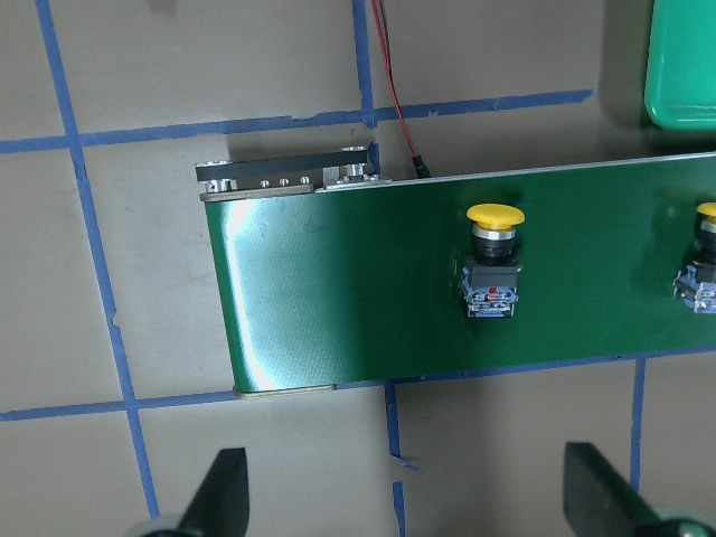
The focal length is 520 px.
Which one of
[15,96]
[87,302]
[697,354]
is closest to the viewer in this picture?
[15,96]

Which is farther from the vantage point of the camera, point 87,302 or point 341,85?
point 87,302

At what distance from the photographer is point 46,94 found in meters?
0.406

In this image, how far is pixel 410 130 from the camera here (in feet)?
1.396

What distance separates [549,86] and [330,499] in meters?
0.429

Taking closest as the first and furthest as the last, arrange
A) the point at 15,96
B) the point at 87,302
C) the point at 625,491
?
the point at 625,491, the point at 15,96, the point at 87,302

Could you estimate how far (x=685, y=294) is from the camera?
0.394m

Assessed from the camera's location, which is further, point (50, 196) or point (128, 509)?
point (128, 509)

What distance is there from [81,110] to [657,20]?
0.451 meters

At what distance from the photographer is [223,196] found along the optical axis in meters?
0.363

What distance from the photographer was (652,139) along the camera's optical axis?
1.432 ft

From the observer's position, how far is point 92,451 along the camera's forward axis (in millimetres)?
489

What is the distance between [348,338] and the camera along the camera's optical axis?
1.289 ft

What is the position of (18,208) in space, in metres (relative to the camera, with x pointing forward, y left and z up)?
(0.427, 0.283, 0.051)

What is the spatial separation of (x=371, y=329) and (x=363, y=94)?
0.616 ft

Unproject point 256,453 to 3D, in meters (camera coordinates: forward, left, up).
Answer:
(0.497, 0.100, -0.175)

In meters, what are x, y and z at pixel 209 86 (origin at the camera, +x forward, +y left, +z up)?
(0.410, 0.120, 0.145)

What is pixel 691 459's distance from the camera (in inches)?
20.53

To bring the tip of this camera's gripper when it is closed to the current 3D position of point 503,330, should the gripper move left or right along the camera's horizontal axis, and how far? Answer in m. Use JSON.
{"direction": "right", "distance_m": 0.097}

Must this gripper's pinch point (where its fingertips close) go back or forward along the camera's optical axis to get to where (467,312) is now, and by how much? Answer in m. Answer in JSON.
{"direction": "forward", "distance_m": 0.230}

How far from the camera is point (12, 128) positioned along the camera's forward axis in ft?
1.347

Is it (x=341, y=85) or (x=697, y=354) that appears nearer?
(x=341, y=85)

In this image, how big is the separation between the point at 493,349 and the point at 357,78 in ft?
0.784

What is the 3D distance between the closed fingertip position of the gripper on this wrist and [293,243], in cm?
23.4

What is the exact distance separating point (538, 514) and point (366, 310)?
31.6 cm

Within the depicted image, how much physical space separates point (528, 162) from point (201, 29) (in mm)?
283

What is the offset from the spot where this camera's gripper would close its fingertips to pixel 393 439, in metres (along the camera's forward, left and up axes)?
(0.339, -0.018, -0.105)
